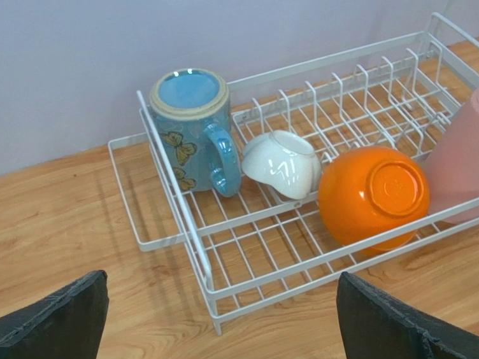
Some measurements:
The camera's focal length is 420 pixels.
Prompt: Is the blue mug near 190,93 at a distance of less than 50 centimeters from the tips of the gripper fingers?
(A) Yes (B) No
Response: (A) Yes

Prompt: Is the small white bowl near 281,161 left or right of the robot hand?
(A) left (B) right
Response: (B) right

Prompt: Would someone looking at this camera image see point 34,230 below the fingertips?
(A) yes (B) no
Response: (B) no

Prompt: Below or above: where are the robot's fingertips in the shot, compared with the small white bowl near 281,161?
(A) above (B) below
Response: (B) below

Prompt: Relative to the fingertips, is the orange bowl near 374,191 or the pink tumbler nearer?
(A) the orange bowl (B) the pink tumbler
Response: (A) the orange bowl

